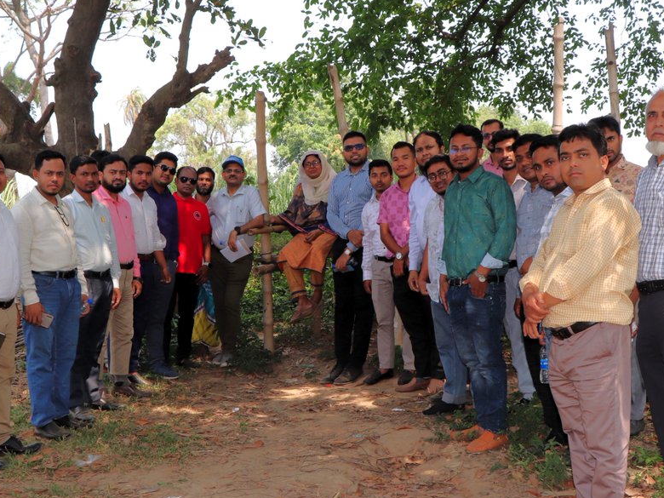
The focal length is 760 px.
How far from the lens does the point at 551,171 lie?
5241mm

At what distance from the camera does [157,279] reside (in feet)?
26.9

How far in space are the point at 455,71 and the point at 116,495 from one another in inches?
345

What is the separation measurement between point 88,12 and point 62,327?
4.53m

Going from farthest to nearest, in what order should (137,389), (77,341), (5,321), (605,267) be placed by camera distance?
(137,389) > (77,341) > (5,321) > (605,267)

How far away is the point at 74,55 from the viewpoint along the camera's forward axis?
348 inches

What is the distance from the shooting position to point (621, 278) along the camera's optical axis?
12.8ft

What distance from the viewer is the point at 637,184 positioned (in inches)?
170

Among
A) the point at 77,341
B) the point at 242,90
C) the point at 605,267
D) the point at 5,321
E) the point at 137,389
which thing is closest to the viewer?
the point at 605,267

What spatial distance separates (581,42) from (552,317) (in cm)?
985

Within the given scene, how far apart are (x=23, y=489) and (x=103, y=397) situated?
2.40 m

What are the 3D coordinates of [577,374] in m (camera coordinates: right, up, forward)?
(1.23, -0.63, 3.96)

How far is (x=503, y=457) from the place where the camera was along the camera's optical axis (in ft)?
18.0

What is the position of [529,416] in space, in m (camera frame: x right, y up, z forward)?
(1.46, -1.25, 5.81)

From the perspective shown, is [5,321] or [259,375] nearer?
[5,321]

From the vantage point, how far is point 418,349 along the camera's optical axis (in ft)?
24.4

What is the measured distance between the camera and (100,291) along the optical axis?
667 centimetres

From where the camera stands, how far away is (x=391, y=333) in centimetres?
785

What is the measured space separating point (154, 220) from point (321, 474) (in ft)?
12.4

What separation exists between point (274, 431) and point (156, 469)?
134 centimetres

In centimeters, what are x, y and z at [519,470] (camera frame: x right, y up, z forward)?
(125, -149, 524)

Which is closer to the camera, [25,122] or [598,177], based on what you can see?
[598,177]
